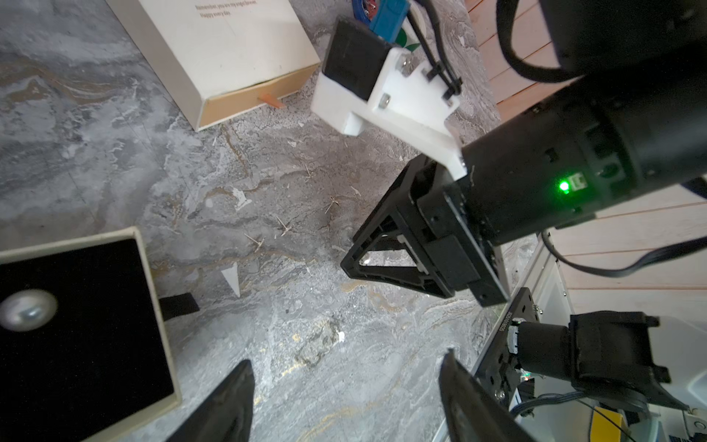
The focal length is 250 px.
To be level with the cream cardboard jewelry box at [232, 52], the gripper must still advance 4 inches.
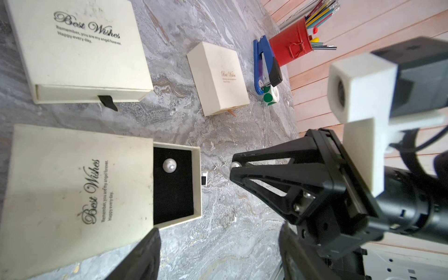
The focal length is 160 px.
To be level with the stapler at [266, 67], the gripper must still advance 14 inches.
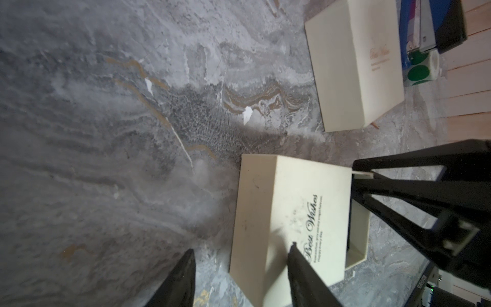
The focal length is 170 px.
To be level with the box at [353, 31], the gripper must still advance 3 inches.
